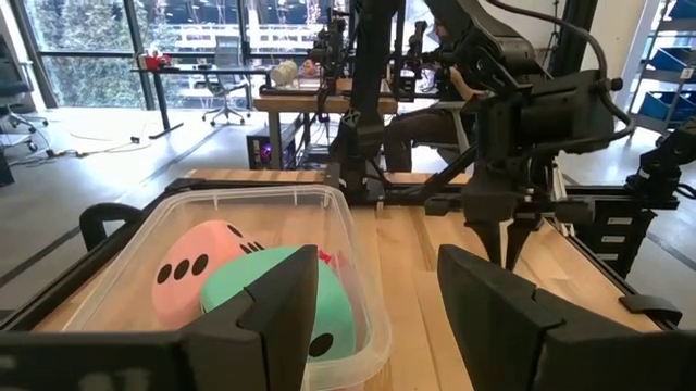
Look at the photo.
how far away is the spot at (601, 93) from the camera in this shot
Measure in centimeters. The depth is 31.3 centimeters.
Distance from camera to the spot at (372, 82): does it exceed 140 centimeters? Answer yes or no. No
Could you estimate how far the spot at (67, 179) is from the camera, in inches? The depth is 117.7 inches.
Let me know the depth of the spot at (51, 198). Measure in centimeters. The spot at (51, 198) sits about 265.7 centimeters away.
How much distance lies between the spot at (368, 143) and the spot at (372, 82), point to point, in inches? Roughly 4.4 inches.
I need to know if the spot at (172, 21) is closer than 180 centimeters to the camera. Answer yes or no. No
